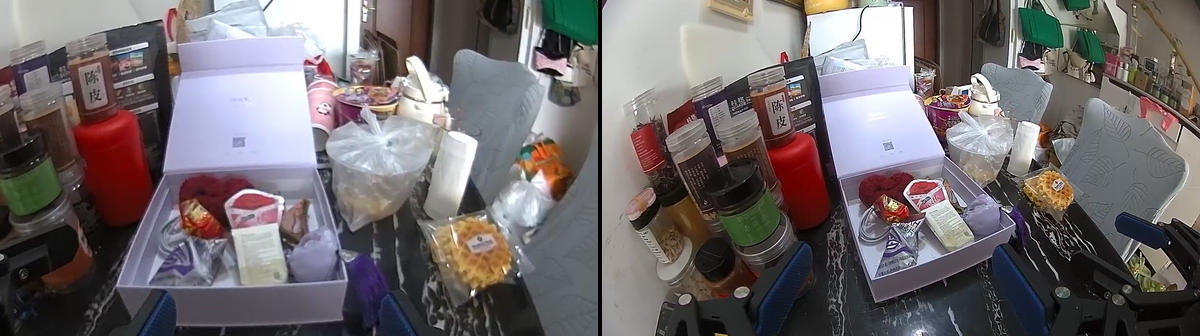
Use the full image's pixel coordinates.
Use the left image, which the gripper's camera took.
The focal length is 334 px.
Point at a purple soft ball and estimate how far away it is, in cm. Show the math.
Position in the image: (312, 258)
Endpoints: (286, 256), (339, 252)
Size in pixels = √((339 − 286)² + (256 − 252)²) = 53 px
True size ≈ 5.6 cm
Distance from the camera = focal length × true size / size in pixels = 334 × 5.6 / 53 = 35.3 cm
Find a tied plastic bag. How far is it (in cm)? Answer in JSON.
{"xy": [377, 170], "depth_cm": 40.1}
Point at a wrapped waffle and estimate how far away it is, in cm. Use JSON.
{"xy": [471, 250], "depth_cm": 32.2}
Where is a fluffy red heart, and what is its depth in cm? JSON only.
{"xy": [207, 188], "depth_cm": 43.3}
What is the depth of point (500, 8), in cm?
151.3
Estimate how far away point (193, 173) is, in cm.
46.7
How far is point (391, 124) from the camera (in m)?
0.45
